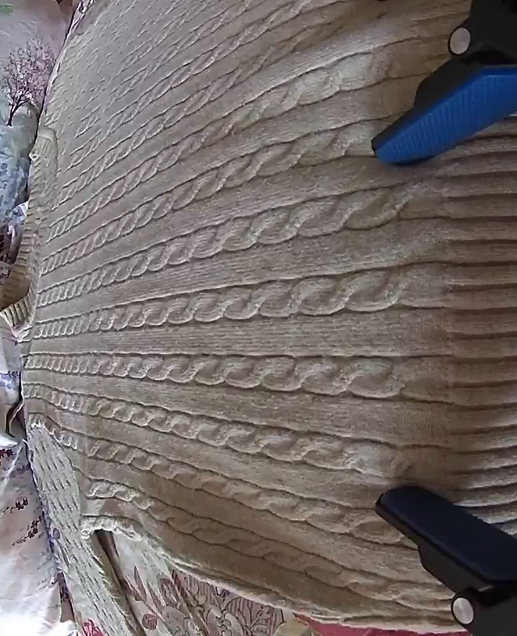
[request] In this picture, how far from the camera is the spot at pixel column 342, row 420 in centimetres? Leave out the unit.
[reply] 11.6
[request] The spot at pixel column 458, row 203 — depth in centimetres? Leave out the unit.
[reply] 9.0
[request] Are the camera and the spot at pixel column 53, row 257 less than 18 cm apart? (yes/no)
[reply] no
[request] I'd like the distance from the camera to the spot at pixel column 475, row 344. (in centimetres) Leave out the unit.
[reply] 8.8
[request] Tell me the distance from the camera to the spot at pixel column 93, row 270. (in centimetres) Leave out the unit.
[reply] 23.7
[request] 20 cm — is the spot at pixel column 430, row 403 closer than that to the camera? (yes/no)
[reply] yes
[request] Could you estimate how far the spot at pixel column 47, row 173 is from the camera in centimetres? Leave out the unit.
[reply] 34.0
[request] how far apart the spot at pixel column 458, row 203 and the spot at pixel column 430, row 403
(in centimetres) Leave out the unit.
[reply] 5.5
